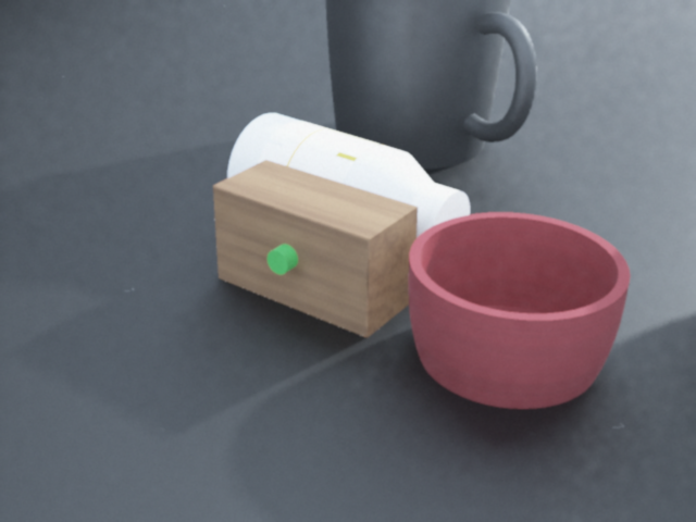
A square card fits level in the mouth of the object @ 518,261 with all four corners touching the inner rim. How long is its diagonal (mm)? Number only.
68

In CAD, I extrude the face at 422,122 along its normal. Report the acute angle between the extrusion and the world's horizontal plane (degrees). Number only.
6

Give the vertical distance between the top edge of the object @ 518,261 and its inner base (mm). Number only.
36

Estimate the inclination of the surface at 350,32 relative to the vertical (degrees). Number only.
3

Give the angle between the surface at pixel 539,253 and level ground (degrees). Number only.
87

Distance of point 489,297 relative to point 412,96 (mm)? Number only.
136

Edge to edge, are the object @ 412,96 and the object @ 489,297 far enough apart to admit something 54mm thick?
Yes

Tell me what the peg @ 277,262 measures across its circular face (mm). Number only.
10

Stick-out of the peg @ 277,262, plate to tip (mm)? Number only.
6

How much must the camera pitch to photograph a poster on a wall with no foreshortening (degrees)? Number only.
29

